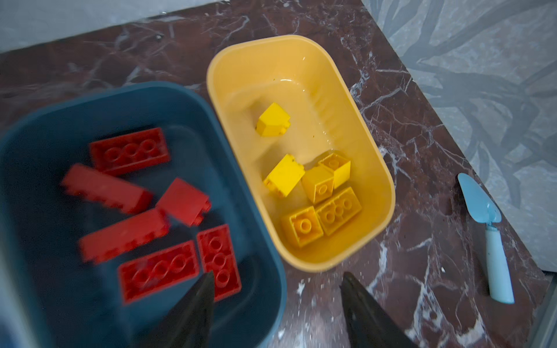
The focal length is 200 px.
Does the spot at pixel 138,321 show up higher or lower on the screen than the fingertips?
lower
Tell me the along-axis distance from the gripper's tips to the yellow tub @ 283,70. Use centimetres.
approximately 25.7 cm
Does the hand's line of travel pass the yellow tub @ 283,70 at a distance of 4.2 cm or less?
no
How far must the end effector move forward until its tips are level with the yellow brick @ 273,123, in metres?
approximately 0.184 m
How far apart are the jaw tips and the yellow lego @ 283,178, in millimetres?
approximately 145 mm
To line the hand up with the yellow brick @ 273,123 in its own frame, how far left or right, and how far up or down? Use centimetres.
0.4 cm left, then 2.9 cm up
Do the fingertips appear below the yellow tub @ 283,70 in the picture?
yes
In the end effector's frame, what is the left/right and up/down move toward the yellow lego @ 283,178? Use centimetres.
0.8 cm right, then 2.2 cm down
